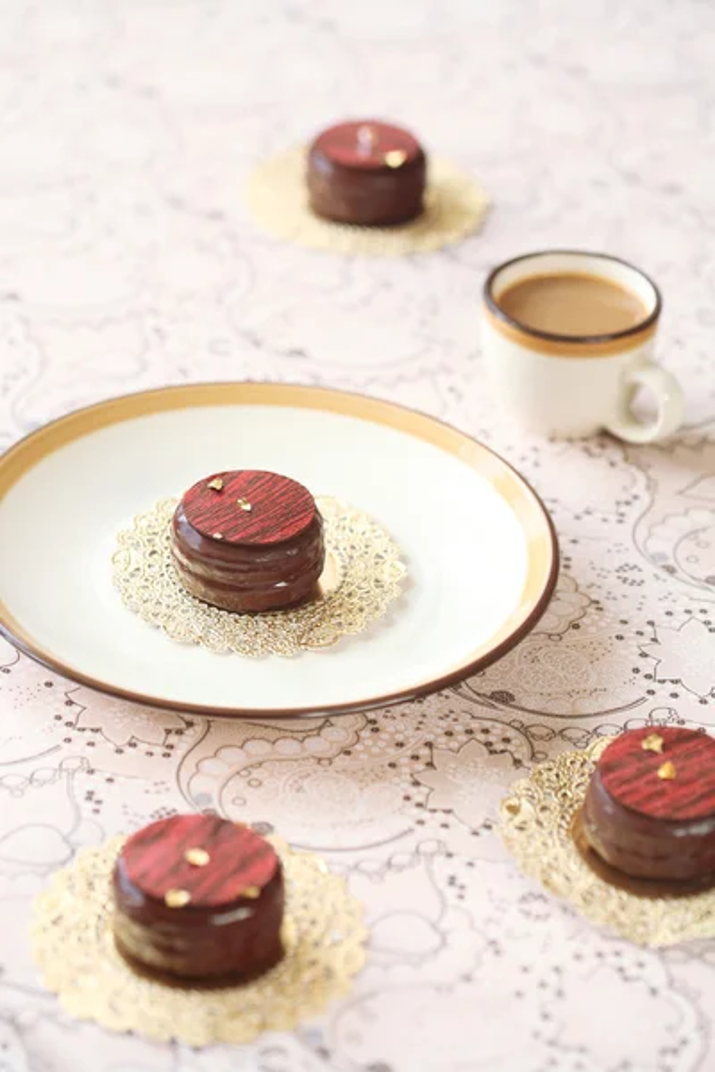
The span of the gold lace doily @ (186,1006) along its longest direction is 10 centimetres.
As for the dessert on doily @ (197,933) and the white coffee cup, the farther away is the white coffee cup.
In the real world, the longest dimension of the dessert on doily @ (197,933) is about 11 centimetres.
To fit around the chocolate glazed macaron @ (199,899), the fingers should spread 6 centimetres.
Edge to edge, the white coffee cup spans 8 centimetres.
As for the cup handle and the chocolate glazed macaron @ (199,899), the farther away is the cup handle.
To grasp the cup handle, the gripper must open about 3 centimetres.
